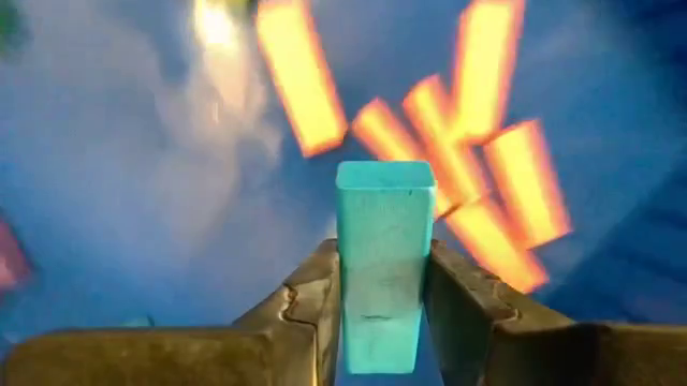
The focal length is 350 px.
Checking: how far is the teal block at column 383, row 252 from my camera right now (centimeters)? 9.3
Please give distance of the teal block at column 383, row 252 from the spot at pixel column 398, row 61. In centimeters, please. 14.6
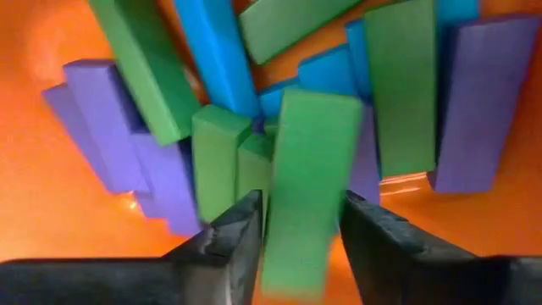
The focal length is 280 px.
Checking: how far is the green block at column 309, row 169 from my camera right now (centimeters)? 9.4
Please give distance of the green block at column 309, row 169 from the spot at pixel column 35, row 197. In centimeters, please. 19.0
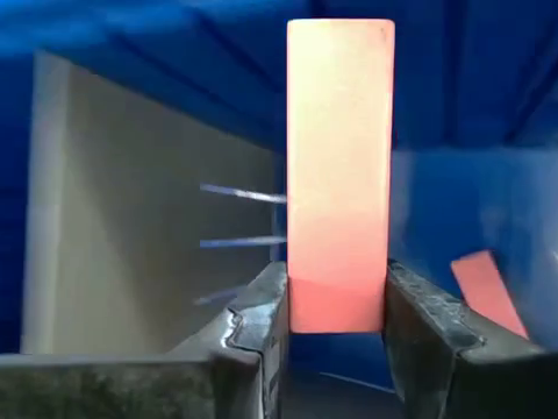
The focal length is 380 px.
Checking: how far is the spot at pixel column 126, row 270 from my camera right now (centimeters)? 17.2
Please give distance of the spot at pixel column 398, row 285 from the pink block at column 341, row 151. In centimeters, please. 3.3
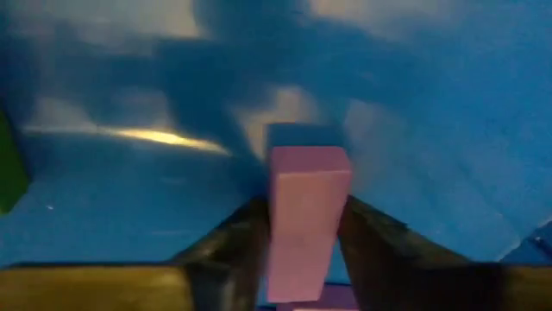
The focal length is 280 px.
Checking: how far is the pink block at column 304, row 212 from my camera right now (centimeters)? 9.3
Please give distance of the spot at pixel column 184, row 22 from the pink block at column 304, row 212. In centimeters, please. 6.6
